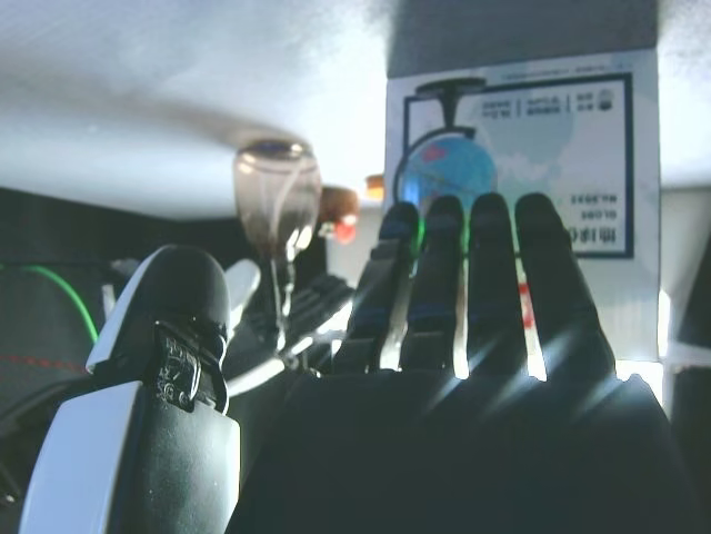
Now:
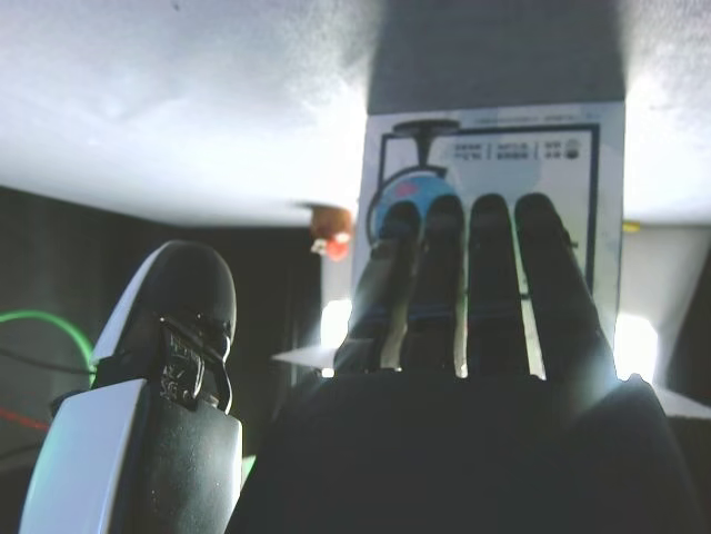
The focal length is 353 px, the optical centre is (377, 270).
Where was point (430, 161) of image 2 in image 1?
[457, 122]
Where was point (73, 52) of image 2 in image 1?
[79, 22]
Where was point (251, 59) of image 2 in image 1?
[270, 19]
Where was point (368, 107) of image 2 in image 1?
[388, 70]
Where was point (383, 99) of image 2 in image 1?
[404, 61]
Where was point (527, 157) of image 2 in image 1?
[558, 111]
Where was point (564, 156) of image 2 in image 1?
[597, 108]
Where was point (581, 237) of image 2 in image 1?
[619, 190]
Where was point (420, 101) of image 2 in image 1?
[444, 60]
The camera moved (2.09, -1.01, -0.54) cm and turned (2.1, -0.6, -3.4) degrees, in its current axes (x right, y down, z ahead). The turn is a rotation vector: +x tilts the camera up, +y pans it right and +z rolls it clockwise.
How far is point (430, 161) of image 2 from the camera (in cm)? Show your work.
Same point in image 1: (457, 122)
Lens distortion: small
Corrected for the turn = (457, 122) rotated by (-2.1, 0.6, 3.4) degrees = (468, 142)
Parallax in x = 468 - 430 = 38 px
Pixels from centre = 468 - 377 = 91 px
Depth = (focal length · move right - pixels from centre · move ahead) / parallax = (353 · 2.09 - 91 · (-0.54)) / 38 = (737.77 - (-49.14)) / 38 = 786.91 / 38 = 20.7 cm
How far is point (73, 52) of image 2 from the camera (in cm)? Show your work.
Same point in image 1: (79, 22)
Lens distortion: too large to triangulate
Depth by eye ≈ 16.9 cm
